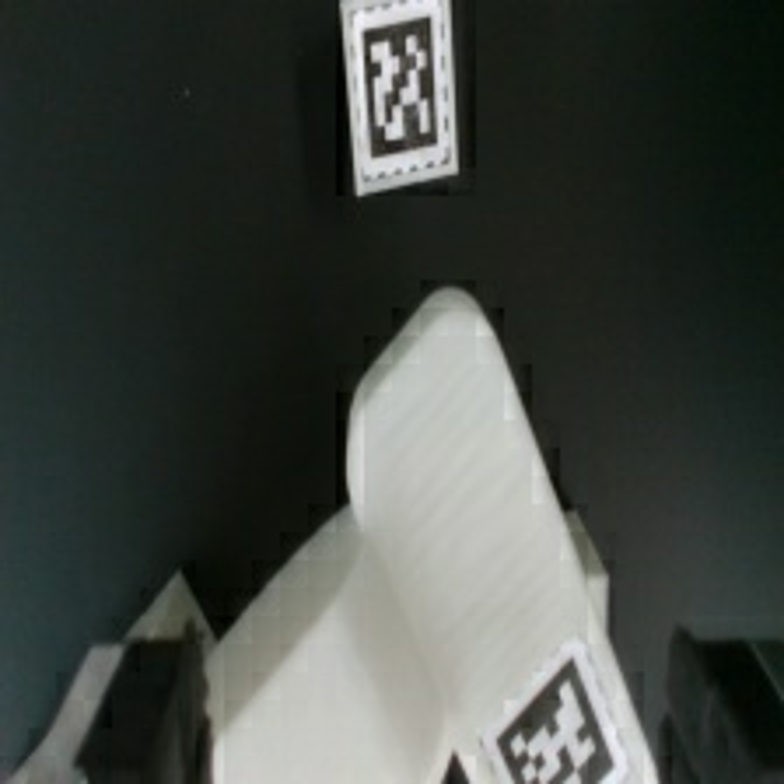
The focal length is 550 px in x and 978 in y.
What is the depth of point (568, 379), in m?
0.205
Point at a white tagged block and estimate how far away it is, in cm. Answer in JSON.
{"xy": [397, 54], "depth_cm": 15.7}
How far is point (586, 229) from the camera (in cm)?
19.7
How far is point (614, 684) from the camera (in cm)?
12.0
